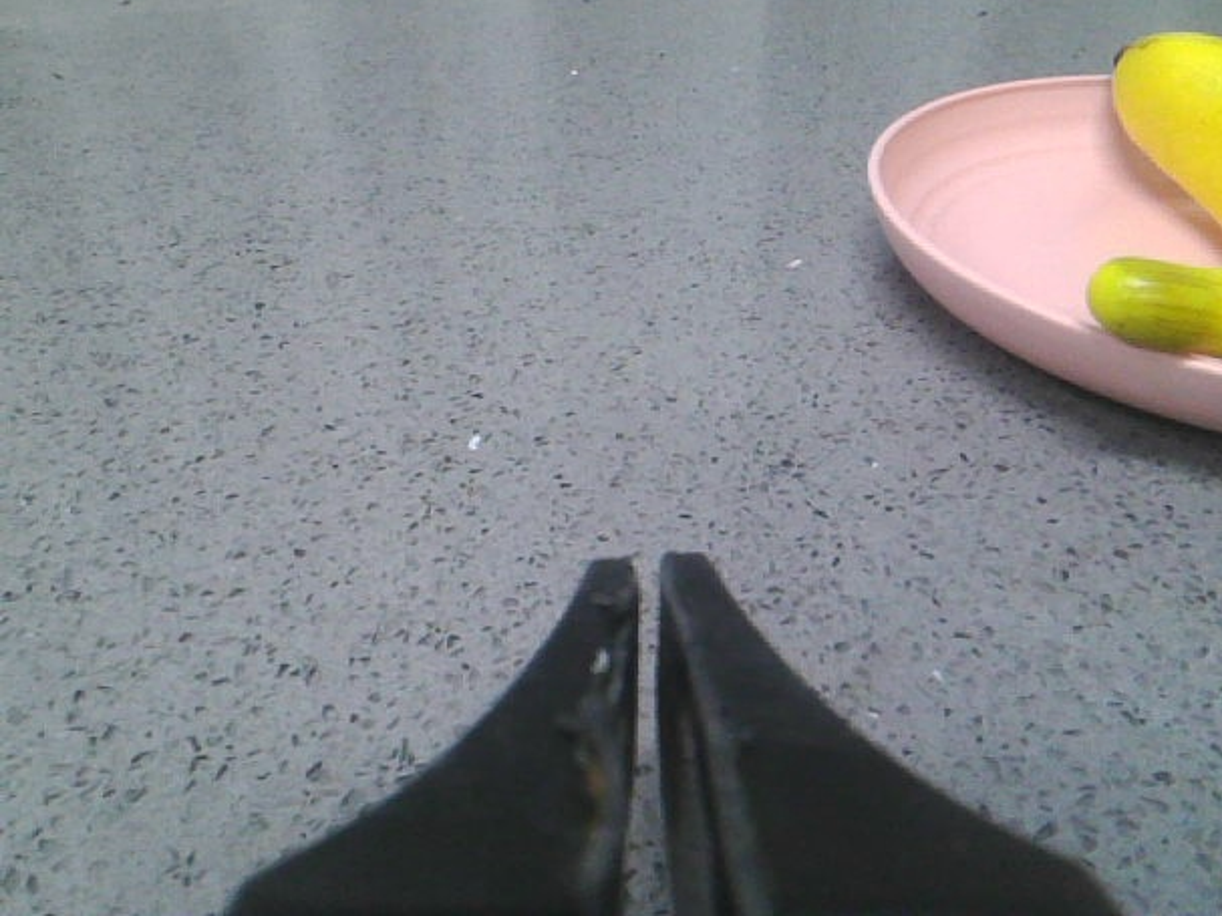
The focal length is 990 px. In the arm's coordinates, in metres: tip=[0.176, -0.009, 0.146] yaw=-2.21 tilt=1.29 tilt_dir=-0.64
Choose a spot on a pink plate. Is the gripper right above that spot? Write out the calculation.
Pink plate: pixel (1007, 214)
Spot straight below the gripper: (624, 852)
Offset right in the picture ≈ 0.114 m
Offset up in the picture ≈ 0.204 m
Picture right, in the arm's axes = (cos(yaw), sin(yaw)) = (cos(-2.21), sin(-2.21)) = (-0.597, -0.803)
Picture up, in the arm's axes = (-sin(yaw), cos(yaw)) = (0.803, -0.597)
Move = offset right × picture right + offset up × picture up = 0.114 × (-0.597, -0.803) + 0.204 × (0.803, -0.597) = (0.096, -0.213) m
Target = tip + move = (0.176, -0.009) + (0.096, -0.213) = (0.272, -0.222) m
Distance to move = √(0.096² + (-0.213)²) = 0.234 m
Lined up (within 0.02 m)? 0.234 ≥ 0.02, so no
